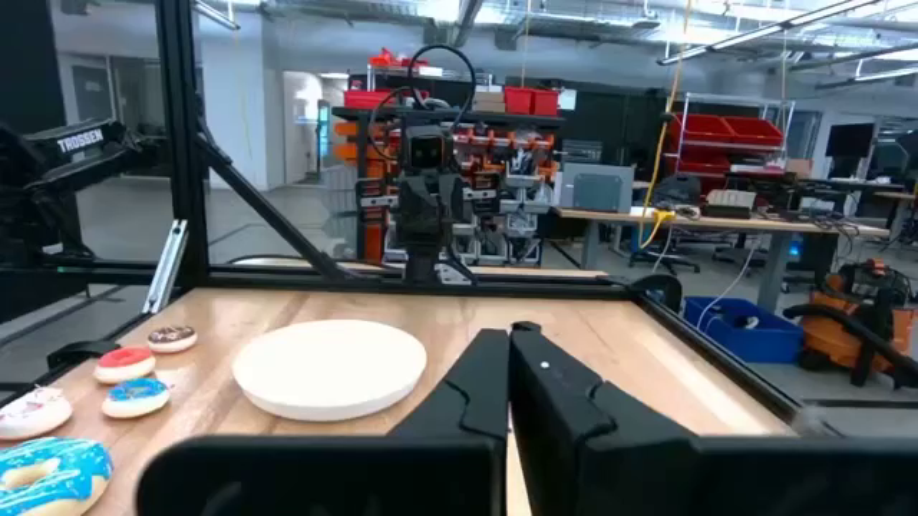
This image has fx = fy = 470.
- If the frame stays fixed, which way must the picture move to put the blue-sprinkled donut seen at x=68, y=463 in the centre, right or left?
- Right
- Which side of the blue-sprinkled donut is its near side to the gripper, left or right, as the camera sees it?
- Right
